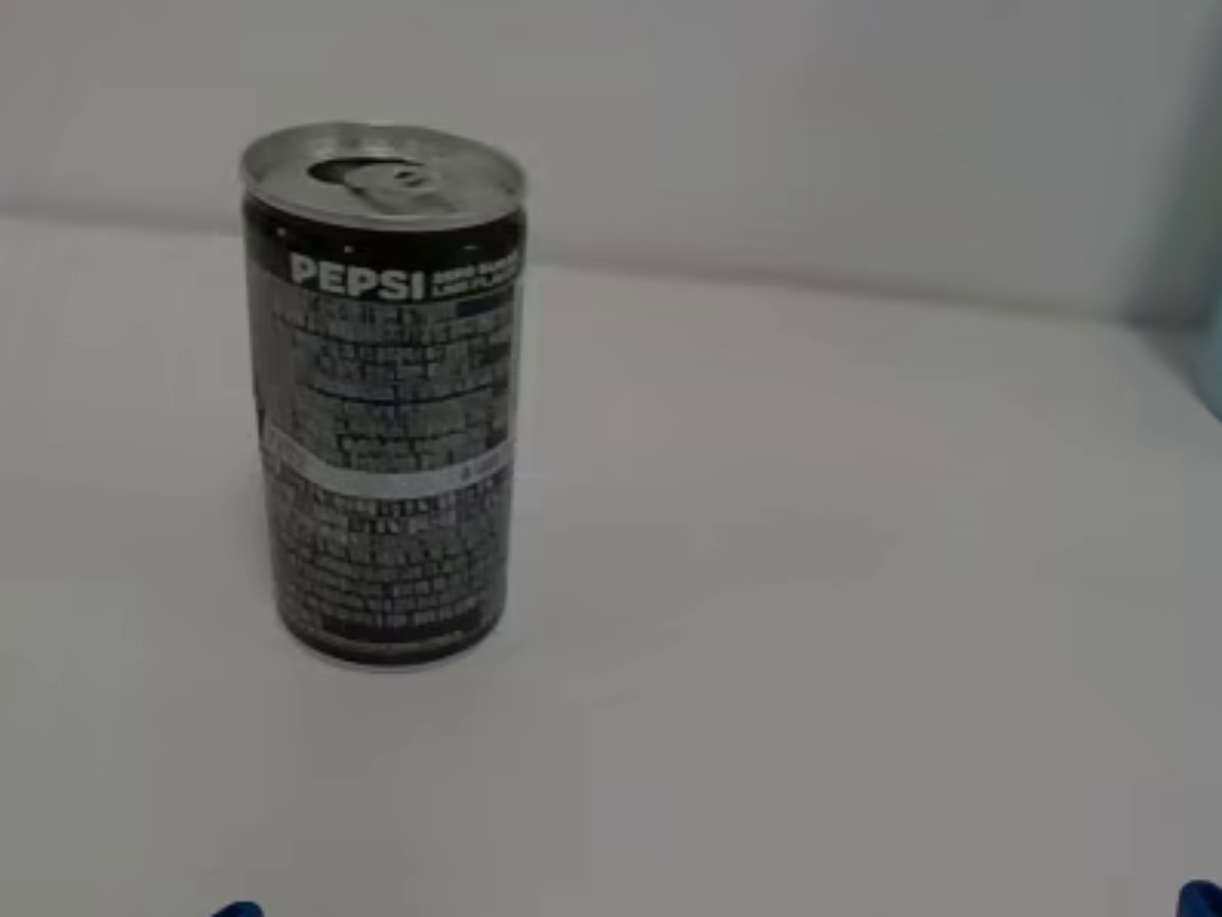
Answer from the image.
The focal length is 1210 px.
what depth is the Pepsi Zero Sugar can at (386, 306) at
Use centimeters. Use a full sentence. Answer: The Pepsi Zero Sugar can at (386, 306) has a depth from the camera of 21.4 cm.
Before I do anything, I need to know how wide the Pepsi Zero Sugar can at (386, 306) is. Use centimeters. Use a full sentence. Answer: From the image, the width of the Pepsi Zero Sugar can at (386, 306) is estimated at 5.0 cm.
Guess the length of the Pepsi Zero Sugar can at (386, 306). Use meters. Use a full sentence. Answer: From one end to the other, the Pepsi Zero Sugar can at (386, 306) is roughly 0.109 m.
